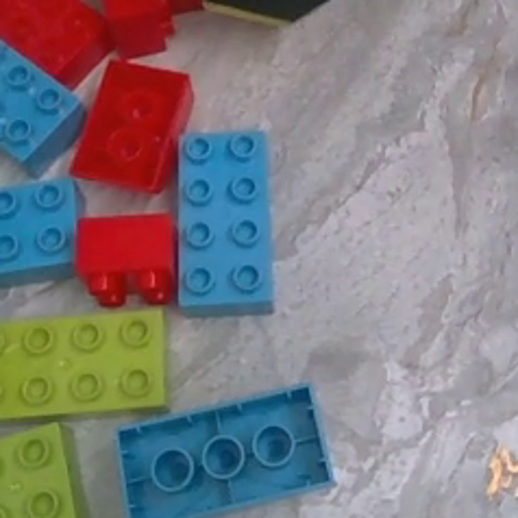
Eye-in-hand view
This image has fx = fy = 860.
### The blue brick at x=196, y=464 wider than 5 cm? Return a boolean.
false

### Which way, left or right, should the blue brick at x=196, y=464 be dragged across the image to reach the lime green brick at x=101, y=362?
left

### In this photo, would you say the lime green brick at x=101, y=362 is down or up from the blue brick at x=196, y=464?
up

